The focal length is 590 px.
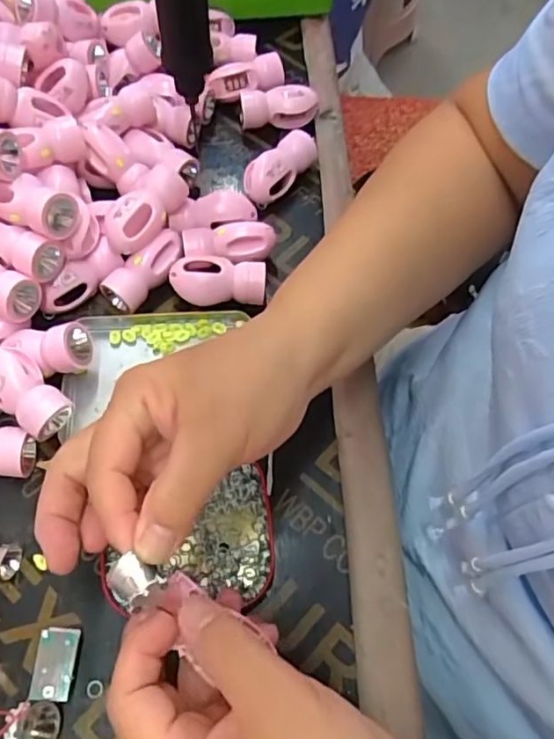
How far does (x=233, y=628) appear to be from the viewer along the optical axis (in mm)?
240

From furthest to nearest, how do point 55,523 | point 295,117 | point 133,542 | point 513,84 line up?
point 295,117 > point 513,84 > point 55,523 > point 133,542

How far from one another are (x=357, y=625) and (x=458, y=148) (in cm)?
27.9

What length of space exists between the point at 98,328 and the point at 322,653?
0.830 ft

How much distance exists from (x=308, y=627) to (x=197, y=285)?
0.228 metres

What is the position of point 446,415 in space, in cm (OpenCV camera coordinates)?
(10.3, 2.8, 36.6)

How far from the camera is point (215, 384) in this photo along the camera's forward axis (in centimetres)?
25.5

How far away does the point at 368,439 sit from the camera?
0.378 metres

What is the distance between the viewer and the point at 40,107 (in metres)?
0.413

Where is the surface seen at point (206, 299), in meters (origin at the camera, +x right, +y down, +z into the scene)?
(-0.051, -0.049, 0.410)

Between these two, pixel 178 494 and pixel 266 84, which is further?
pixel 266 84

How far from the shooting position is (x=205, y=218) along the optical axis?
44.4 cm

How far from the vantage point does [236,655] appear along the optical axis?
23.4cm

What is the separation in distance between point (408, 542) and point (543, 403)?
0.173 meters

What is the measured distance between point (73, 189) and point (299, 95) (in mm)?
211

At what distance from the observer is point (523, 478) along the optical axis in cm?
24.8

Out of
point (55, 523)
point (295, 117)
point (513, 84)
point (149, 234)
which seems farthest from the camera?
point (295, 117)

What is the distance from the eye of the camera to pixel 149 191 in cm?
40.5

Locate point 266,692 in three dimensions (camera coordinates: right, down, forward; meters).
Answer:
(-0.005, 0.124, 0.226)

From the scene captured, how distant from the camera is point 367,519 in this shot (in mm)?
356

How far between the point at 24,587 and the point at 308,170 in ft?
1.206

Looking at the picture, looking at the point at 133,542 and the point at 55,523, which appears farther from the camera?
the point at 55,523

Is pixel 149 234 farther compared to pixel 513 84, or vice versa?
pixel 149 234
